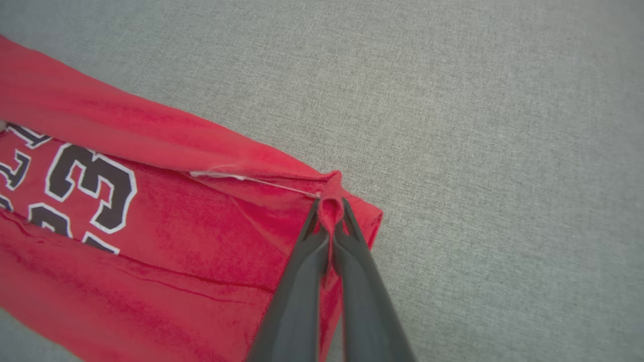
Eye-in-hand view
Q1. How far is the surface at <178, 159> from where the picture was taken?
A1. Roughly 15.5 centimetres

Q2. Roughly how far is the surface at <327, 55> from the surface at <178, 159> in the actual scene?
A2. Roughly 12.6 centimetres

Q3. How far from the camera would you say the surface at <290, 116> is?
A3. Roughly 16.7 centimetres

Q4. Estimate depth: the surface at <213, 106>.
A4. Roughly 17.3 centimetres

